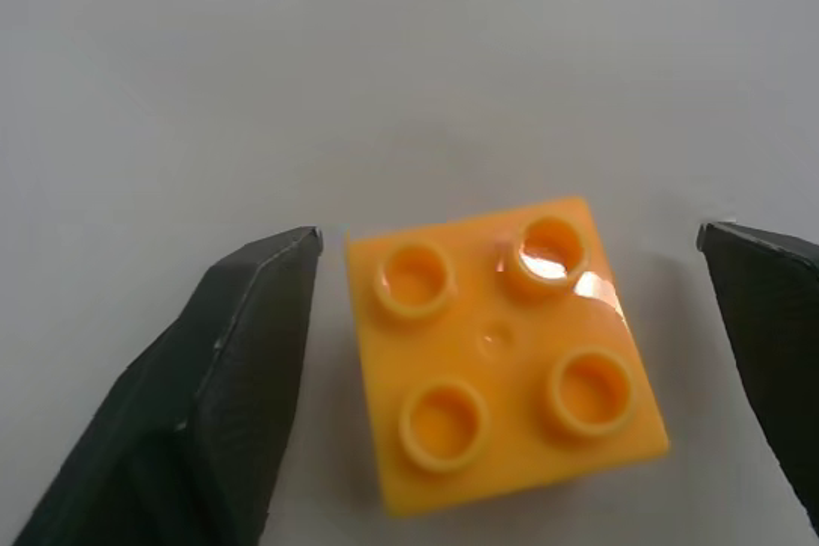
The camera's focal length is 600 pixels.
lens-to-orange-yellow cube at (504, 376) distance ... 7.7 cm.
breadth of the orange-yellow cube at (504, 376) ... 3.6 cm.
